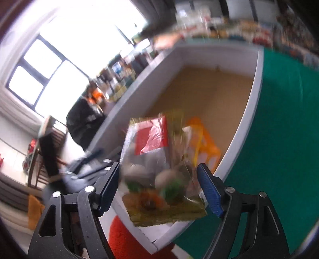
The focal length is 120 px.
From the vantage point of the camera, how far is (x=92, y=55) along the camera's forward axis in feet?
7.38

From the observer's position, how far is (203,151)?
250mm

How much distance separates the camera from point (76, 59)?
6.753 ft

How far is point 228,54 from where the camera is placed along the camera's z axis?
0.26m

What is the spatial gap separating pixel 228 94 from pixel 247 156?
16.8cm

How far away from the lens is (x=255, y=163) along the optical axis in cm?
18.5

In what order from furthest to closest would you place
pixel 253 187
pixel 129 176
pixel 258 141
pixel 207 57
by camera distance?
pixel 207 57 > pixel 258 141 > pixel 253 187 > pixel 129 176

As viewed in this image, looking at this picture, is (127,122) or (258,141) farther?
(127,122)

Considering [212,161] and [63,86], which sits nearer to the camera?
[212,161]

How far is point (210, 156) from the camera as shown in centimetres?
24.1

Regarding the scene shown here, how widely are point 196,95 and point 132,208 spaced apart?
319 mm

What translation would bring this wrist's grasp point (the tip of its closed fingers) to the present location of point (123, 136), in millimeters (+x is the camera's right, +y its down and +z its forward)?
(-114, -25, 263)

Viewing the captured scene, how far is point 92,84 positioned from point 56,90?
227.0 centimetres

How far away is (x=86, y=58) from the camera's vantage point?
7.201ft

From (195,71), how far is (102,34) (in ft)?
10.32

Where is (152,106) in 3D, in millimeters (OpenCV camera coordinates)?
(-20, -89, 408)

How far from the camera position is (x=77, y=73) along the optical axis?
230.1cm

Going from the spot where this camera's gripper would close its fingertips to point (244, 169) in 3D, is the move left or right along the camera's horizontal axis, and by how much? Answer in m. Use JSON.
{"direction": "right", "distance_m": 0.172}

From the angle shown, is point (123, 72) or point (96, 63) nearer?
point (123, 72)

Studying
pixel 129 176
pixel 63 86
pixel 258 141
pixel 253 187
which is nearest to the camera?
pixel 129 176

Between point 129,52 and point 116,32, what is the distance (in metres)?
2.63

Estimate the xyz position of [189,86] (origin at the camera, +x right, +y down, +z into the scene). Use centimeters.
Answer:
(9.9, -14.5, 35.8)

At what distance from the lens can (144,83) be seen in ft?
1.22

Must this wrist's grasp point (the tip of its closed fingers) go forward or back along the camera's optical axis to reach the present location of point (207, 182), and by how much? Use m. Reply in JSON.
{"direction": "back", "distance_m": 0.038}

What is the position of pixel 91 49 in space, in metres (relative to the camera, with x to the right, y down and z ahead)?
(-1.606, -2.011, 2.142)

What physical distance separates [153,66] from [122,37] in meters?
3.14

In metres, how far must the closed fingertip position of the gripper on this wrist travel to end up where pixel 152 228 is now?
0.21
